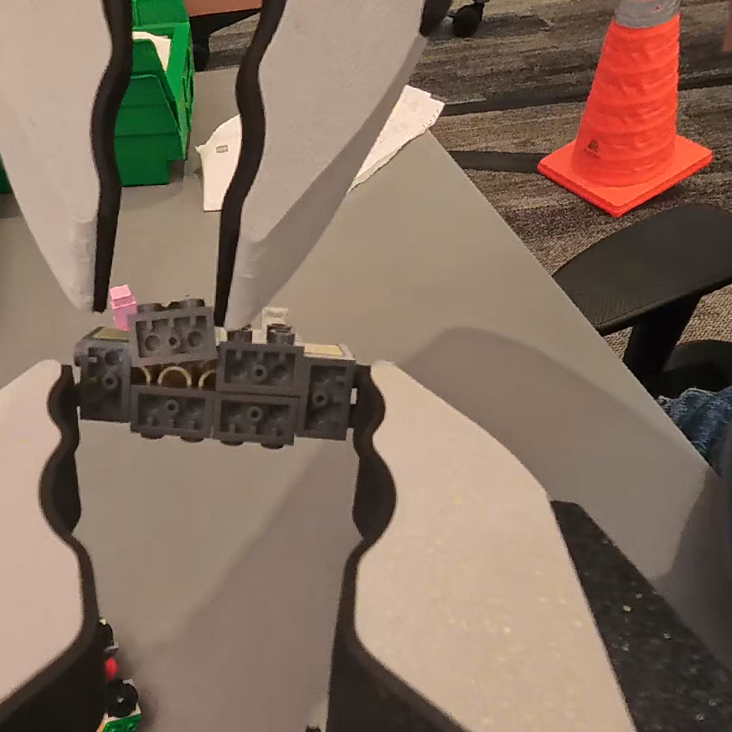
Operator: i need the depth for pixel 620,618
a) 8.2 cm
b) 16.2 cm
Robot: a
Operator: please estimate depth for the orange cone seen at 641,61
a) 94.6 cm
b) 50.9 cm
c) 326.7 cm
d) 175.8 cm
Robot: d
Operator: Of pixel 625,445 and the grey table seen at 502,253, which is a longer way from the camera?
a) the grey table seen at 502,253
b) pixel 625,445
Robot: a
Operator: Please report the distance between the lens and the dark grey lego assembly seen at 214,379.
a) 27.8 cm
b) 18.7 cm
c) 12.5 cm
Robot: c
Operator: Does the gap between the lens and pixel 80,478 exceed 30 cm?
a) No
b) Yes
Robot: b
